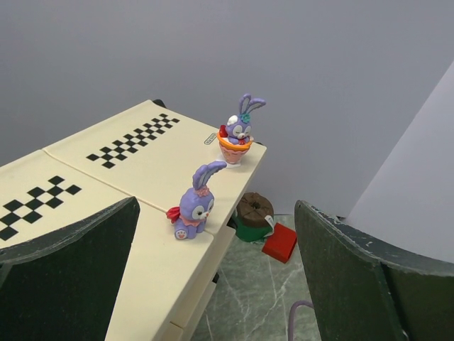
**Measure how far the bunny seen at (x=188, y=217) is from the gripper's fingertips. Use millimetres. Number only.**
119

